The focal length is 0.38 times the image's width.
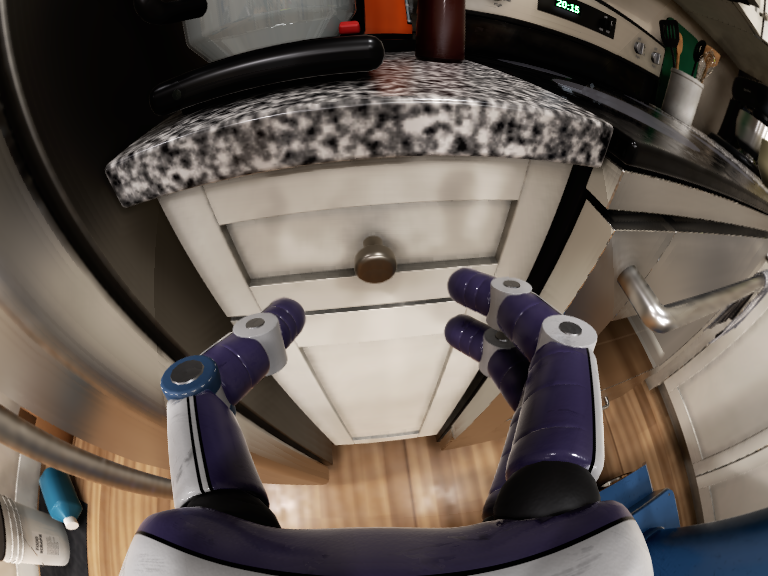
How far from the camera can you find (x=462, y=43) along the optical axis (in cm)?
22.6

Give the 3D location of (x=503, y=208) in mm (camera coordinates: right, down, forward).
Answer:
(90, -60, 203)

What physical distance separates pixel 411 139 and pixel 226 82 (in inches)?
4.51

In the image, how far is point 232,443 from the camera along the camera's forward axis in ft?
0.18

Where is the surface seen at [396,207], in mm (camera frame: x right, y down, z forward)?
(9, -55, 196)

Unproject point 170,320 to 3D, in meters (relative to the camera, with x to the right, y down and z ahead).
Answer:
(-0.171, 0.026, 0.190)

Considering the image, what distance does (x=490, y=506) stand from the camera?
0.05 m

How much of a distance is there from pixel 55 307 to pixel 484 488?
997mm

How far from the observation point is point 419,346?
34.7 cm

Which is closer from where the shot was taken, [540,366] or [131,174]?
[540,366]

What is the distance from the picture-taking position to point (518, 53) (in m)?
0.47

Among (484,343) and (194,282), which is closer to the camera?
(484,343)

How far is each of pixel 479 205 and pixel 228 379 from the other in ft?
0.62

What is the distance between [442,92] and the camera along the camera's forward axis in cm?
11.9

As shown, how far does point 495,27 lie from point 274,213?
657 mm

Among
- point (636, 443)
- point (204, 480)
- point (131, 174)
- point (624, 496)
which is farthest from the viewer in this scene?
point (636, 443)

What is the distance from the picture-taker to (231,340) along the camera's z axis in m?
0.09

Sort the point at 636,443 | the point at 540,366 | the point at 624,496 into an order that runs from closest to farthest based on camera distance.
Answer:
the point at 540,366
the point at 624,496
the point at 636,443

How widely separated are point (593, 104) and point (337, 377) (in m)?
0.44

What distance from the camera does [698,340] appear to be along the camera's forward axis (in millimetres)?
601

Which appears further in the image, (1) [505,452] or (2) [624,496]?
(2) [624,496]

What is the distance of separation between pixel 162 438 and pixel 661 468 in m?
1.48

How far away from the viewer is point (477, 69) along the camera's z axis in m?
0.21
